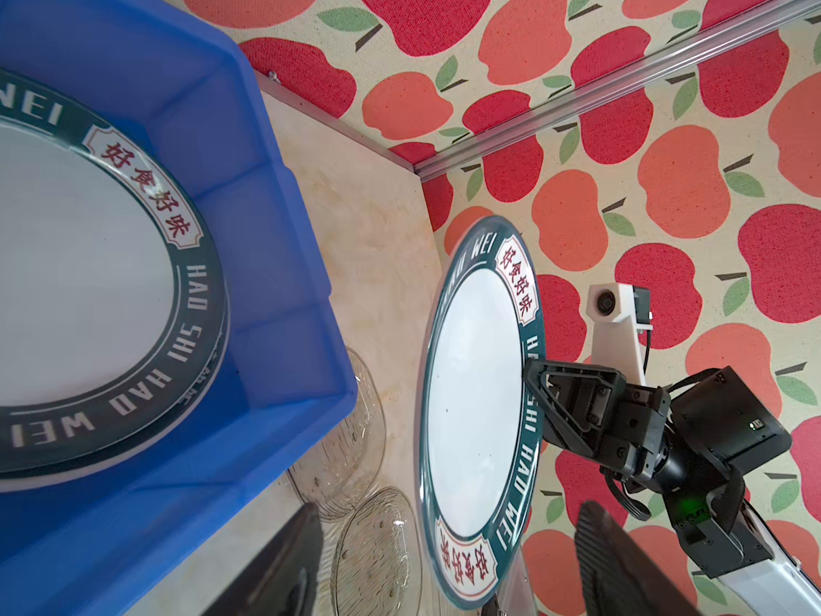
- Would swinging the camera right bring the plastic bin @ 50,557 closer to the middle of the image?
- no
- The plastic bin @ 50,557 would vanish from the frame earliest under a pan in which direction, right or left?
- right
